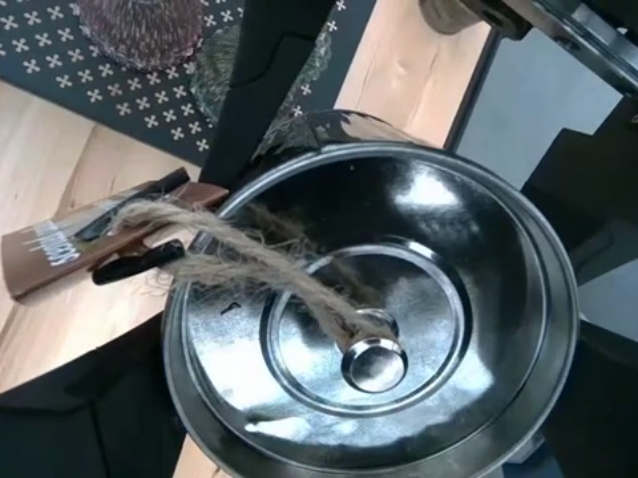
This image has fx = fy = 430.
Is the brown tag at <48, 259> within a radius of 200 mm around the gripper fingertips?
yes
